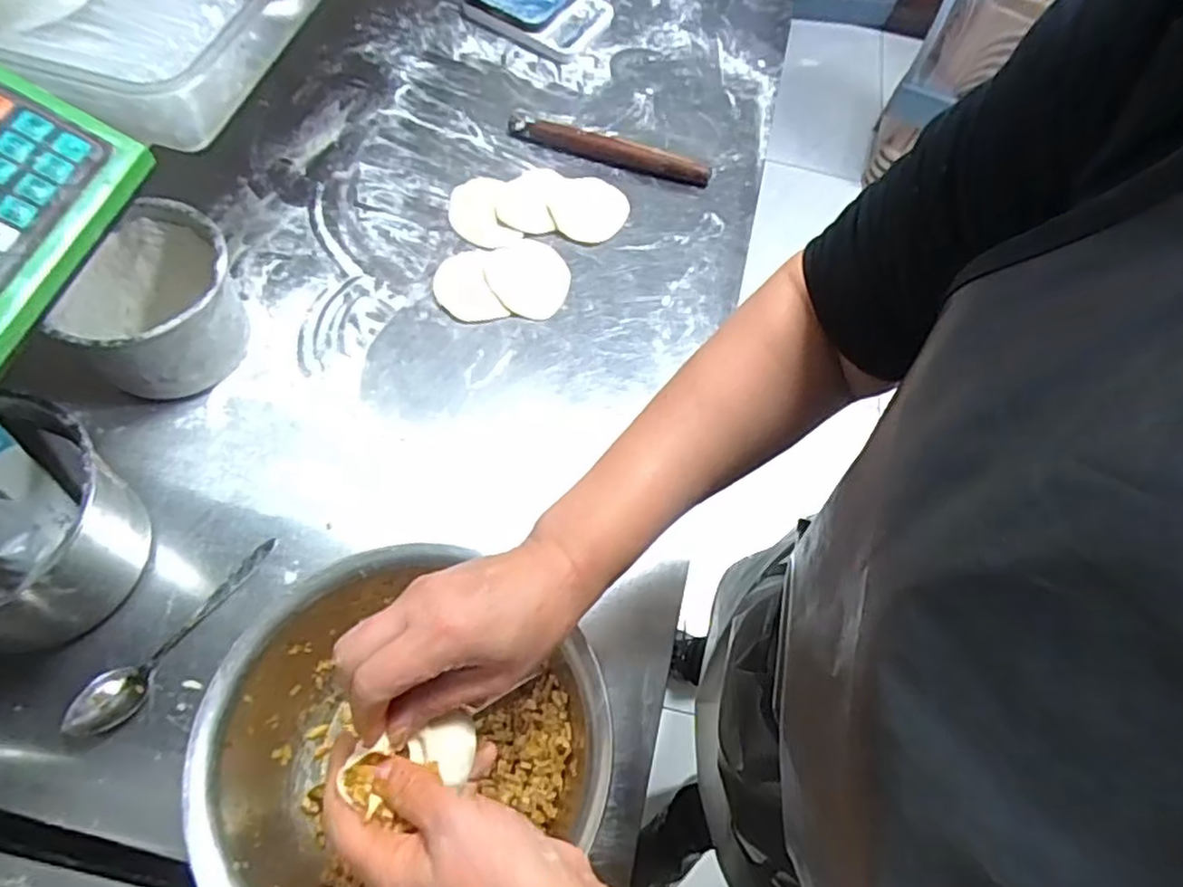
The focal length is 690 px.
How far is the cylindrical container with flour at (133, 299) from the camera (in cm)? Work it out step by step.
Endpoints: (218, 226), (101, 378)
Actual size ≈ 17.6 cm
Size in pixels = √((218 − 101)² + (378 − 226)²) = 192 px
Distance from the camera = focal length × actual size ÷ size in pixels = 690 × 17.6 ÷ 192 = 63.3 cm
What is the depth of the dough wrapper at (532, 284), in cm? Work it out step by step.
Endpoints: (485, 279), (571, 279)
Actual size ≈ 9.4 cm
Size in pixels = 571 − 485 = 86 px
Distance from the camera = focal length × actual size ÷ size in pixels = 690 × 9.4 ÷ 86 = 75.4 cm
